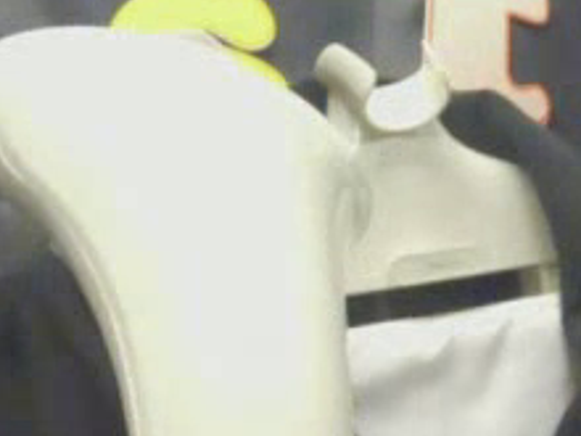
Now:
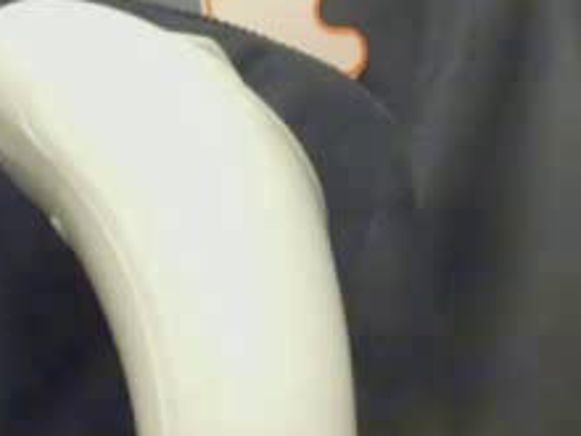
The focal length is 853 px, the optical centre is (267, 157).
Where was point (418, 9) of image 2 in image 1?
[574, 56]
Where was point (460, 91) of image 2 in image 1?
out of view
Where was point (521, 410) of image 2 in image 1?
out of view
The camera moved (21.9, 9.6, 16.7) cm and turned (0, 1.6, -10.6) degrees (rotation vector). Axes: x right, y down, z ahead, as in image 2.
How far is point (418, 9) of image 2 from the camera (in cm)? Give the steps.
Same point in image 1: (574, 56)
Lens distortion: too large to triangulate
Depth ≈ 85.0 cm
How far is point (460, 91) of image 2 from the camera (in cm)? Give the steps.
Same point in image 1: out of view, so can't triangulate
Depth ≈ 83.9 cm
